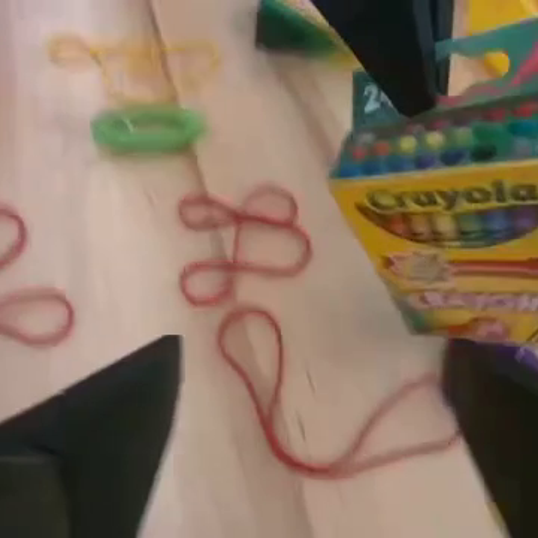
Lining up with the yellow-and-green crayon box at column 477, row 224 — what's the left/right and up/down move for the gripper, in centimeters? Number only. Use signs: + is right and up.
Answer: 5.1, 1.8
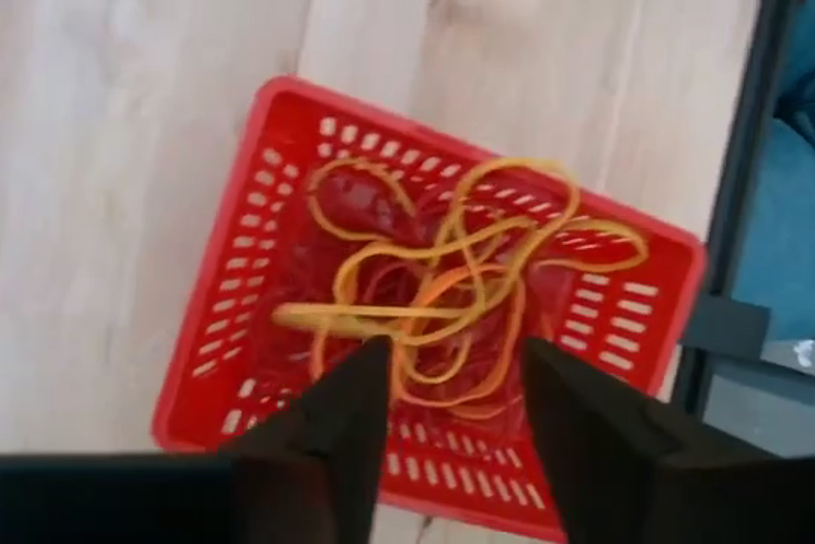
Lining up with the red basket at column 230, row 377 — what's the left/right and up/down move for the gripper, in centimeters? Number only. Positive means right and up.
Answer: -7.5, -3.7
